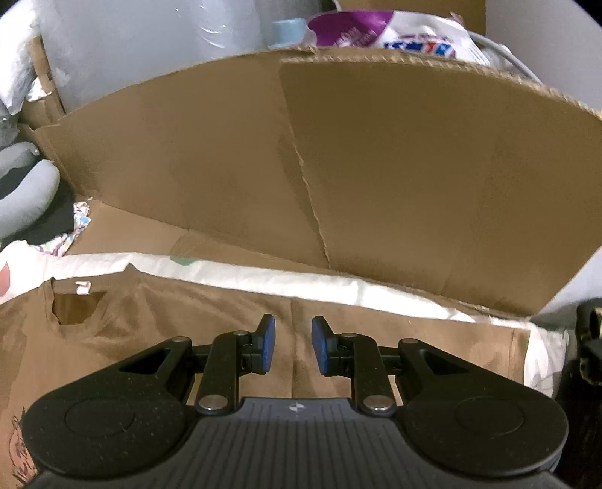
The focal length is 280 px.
I need the actual distance from the point at (364, 432) to the point at (220, 288), not the on-screen one. Report lengths in m. Reply in plain English.
=> In the real scene, the point at (364, 432) and the point at (220, 288) are separated by 0.217 m, point to point.
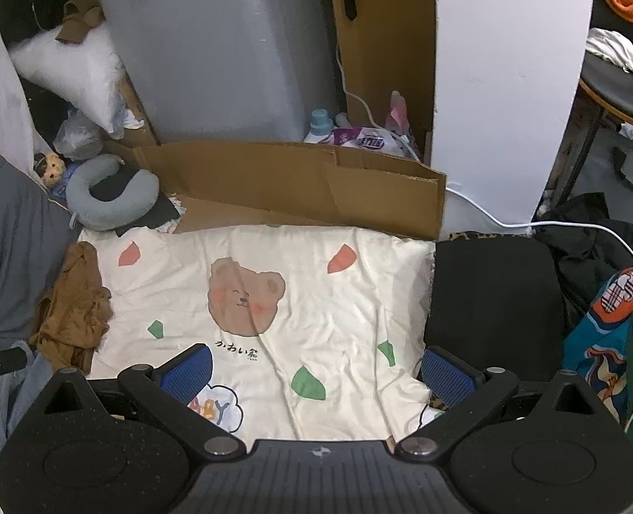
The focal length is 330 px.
I need the actual distance from the point at (143, 185) to the point at (301, 326), not the on-screen one. Report lengths in m. Reply in plain English.
=> In the real scene, the point at (143, 185) and the point at (301, 326) are separated by 0.652 m, point to point.
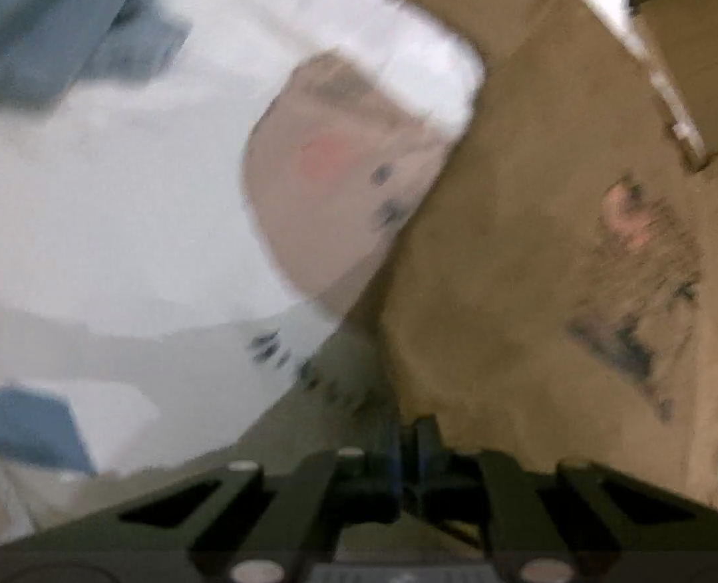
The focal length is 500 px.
I need the actual distance from the point at (628, 401) to the point at (434, 185), not the on-screen one. Report lengths in m. Reply in plain English.
=> In the real scene, the point at (628, 401) and the point at (434, 185) are separated by 0.261 m, point to point.
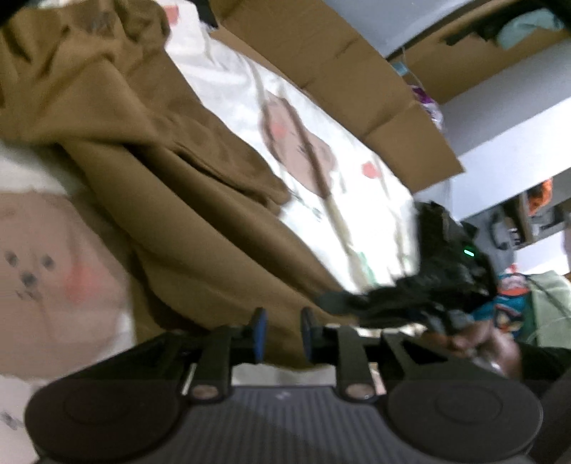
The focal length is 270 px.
I need the actual distance from the point at (398, 248) to the point at (458, 85), not the on-screen one. Report lengths in m. Reply in plain English.
=> In the real scene, the point at (398, 248) and the point at (458, 85) are separated by 0.647 m, point to point.
